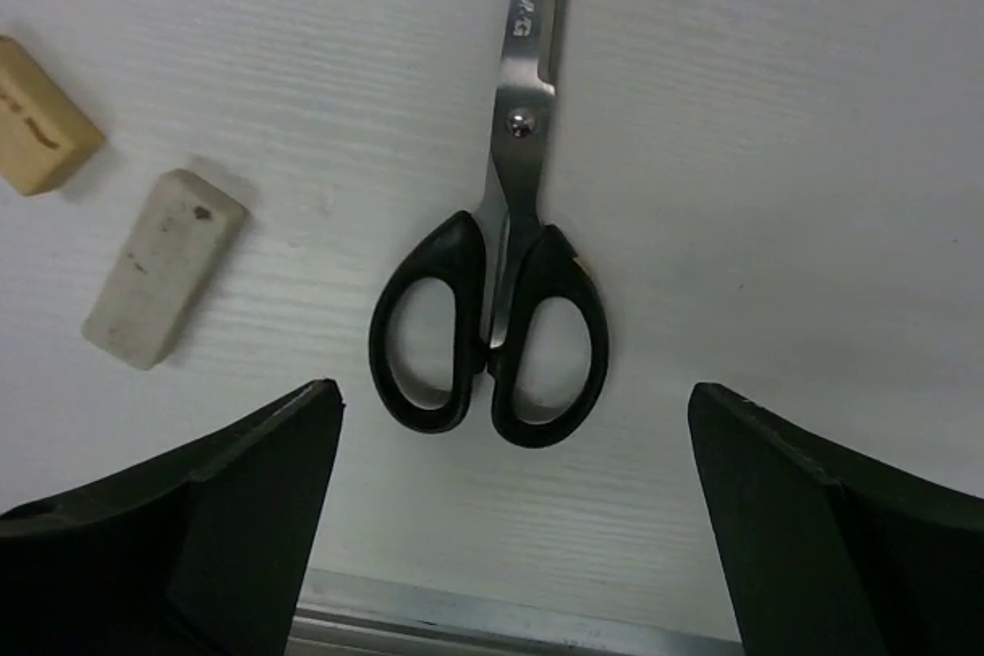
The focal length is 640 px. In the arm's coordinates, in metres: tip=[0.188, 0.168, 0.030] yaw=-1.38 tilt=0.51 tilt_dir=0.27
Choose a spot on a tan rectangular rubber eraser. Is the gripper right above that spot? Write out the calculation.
Tan rectangular rubber eraser: pixel (49, 138)
Spot straight below the gripper: (517, 359)
Error right in the image ≈ -0.111 m
Error up in the image ≈ 0.058 m
Image right, in the arm's axes = (cos(yaw), sin(yaw)) = (cos(-1.38), sin(-1.38)) = (0.190, -0.982)
Image up, in the arm's axes = (-sin(yaw), cos(yaw)) = (0.982, 0.190)
Move = error right × image right + error up × image up = -0.111 × (0.190, -0.982) + 0.058 × (0.982, 0.190) = (0.036, 0.120) m
New position = tip + move = (0.188, 0.168) + (0.036, 0.120) = (0.224, 0.288) m
Length of the move = √(0.036² + 0.120²) = 0.125 m
Lined up (within 0.02 m)? 0.125 ≥ 0.02, so no
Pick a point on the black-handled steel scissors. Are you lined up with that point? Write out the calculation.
Black-handled steel scissors: pixel (538, 264)
Spot straight below the gripper: (517, 359)
Error right in the image ≈ 0.005 m
Error up in the image ≈ 0.026 m
Image right, in the arm's axes = (cos(yaw), sin(yaw)) = (cos(-1.38), sin(-1.38)) = (0.190, -0.982)
Image up, in the arm's axes = (-sin(yaw), cos(yaw)) = (0.982, 0.190)
Move = error right × image right + error up × image up = 0.005 × (0.190, -0.982) + 0.026 × (0.982, 0.190) = (0.026, 0.000) m
New position = tip + move = (0.188, 0.168) + (0.026, 0.000) = (0.214, 0.168) m
Length of the move = √(0.026² + 0.000²) = 0.026 m
Lined up (within 0.02 m)? 0.026 ≥ 0.02, so no
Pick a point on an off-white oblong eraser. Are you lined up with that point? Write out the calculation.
Off-white oblong eraser: pixel (188, 224)
Spot straight below the gripper: (517, 359)
Error right in the image ≈ -0.080 m
Error up in the image ≈ 0.037 m
Image right, in the arm's axes = (cos(yaw), sin(yaw)) = (cos(-1.38), sin(-1.38)) = (0.190, -0.982)
Image up, in the arm's axes = (-sin(yaw), cos(yaw)) = (0.982, 0.190)
Move = error right × image right + error up × image up = -0.080 × (0.190, -0.982) + 0.037 × (0.982, 0.190) = (0.021, 0.086) m
New position = tip + move = (0.188, 0.168) + (0.021, 0.086) = (0.209, 0.254) m
Length of the move = √(0.021² + 0.086²) = 0.089 m
Lined up (within 0.02 m)? 0.089 ≥ 0.02, so no
